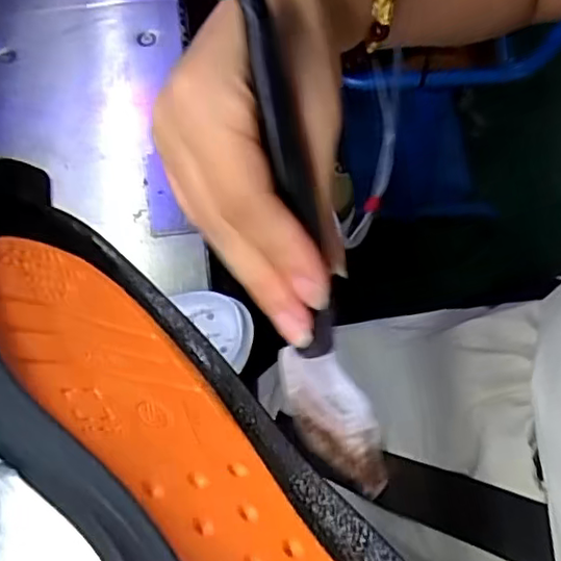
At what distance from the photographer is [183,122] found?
197 mm

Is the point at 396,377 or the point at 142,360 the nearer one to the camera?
the point at 142,360

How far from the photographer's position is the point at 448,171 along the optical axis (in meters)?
1.229

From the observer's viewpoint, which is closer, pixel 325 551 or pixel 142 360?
pixel 325 551

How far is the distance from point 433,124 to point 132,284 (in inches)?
36.28

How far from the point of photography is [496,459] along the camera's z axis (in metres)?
0.336

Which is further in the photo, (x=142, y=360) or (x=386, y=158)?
(x=386, y=158)

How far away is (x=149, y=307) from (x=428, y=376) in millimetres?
178

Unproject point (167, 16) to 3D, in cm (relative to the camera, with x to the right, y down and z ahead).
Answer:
(-11.4, -26.3, 65.5)

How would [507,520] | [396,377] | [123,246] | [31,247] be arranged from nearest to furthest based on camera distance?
[31,247], [507,520], [396,377], [123,246]

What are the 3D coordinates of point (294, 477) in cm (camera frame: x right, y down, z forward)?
(0.5, 7.9, 26.0)

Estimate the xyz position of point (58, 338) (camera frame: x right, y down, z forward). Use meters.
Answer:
(-0.089, 0.023, 0.258)

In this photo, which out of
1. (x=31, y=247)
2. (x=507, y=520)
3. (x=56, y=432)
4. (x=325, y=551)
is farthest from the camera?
(x=507, y=520)

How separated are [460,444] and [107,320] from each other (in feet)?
0.661

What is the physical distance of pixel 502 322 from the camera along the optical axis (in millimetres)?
384

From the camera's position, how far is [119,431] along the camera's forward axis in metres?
0.237

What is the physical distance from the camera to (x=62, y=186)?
0.570 metres

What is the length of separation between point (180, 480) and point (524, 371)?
21.3 cm

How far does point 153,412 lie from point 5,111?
0.443m

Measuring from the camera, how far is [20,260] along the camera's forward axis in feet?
0.898

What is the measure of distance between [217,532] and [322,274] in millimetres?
96

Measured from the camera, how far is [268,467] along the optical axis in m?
0.264

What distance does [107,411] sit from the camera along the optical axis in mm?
242
